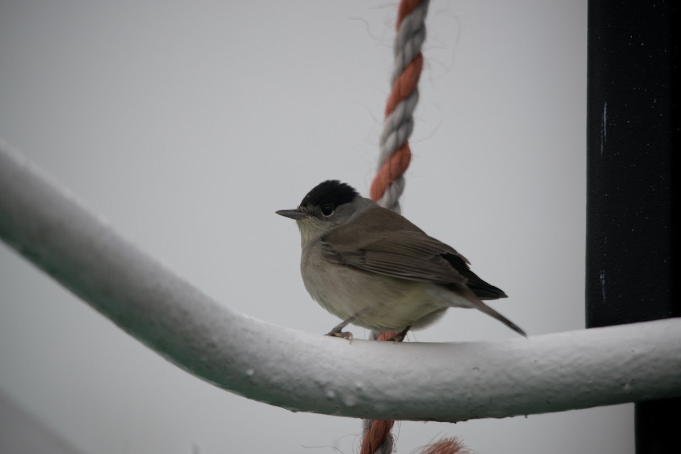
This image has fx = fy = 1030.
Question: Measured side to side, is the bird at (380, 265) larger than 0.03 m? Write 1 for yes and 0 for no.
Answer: 1

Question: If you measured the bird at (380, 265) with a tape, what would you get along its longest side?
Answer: Roughly 0.124 m at its longest.

